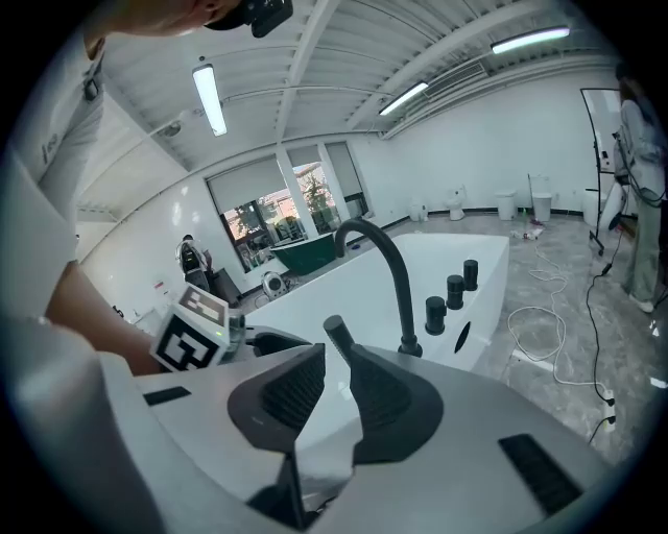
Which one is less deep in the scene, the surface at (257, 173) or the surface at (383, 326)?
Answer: The surface at (383, 326)
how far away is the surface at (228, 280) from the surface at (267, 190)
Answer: Around 6.7 ft
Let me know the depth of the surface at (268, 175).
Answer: Around 9.7 ft
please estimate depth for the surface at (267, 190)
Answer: Around 10.0 ft
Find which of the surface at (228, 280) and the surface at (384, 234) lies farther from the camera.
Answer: The surface at (228, 280)
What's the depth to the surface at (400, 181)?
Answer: Around 13.7 ft
